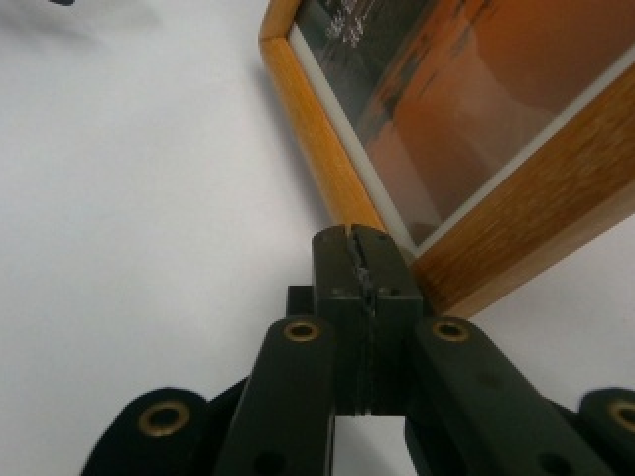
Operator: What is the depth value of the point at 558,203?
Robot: 7.1 cm
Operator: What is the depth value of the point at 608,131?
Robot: 6.4 cm
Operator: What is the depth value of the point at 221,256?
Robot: 12.9 cm
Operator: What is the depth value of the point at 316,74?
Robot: 13.7 cm
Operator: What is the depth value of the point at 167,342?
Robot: 11.6 cm
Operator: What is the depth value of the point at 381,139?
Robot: 10.0 cm
